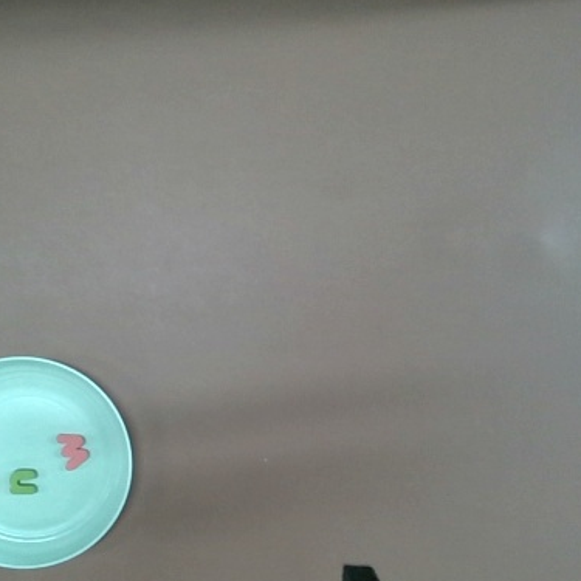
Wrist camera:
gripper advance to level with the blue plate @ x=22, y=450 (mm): 402
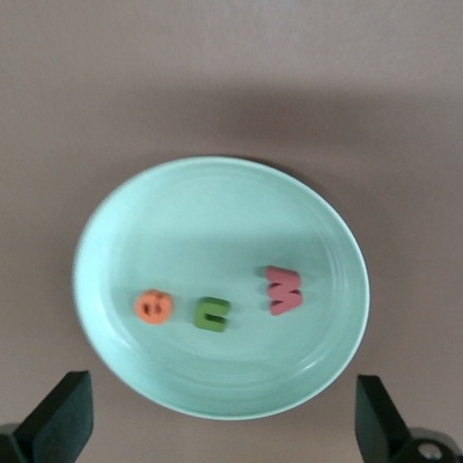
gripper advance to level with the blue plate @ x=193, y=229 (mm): 151
